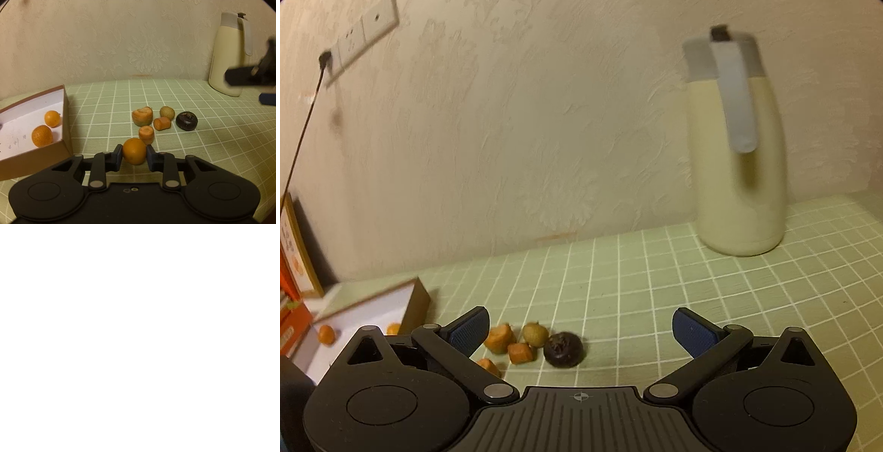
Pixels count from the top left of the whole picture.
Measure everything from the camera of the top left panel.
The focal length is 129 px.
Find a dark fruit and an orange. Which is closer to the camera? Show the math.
Dark fruit: pixel (186, 120), depth ≈ 20.7 cm
Orange: pixel (134, 151), depth ≈ 13.1 cm
Compare the depths: 13.1 < 20.7
Closer to the camera: orange
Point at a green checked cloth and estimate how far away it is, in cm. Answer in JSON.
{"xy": [215, 137], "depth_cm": 19.5}
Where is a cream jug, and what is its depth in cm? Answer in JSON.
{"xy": [229, 57], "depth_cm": 26.6}
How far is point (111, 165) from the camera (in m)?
0.10
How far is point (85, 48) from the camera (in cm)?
34.6
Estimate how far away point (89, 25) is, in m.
0.30
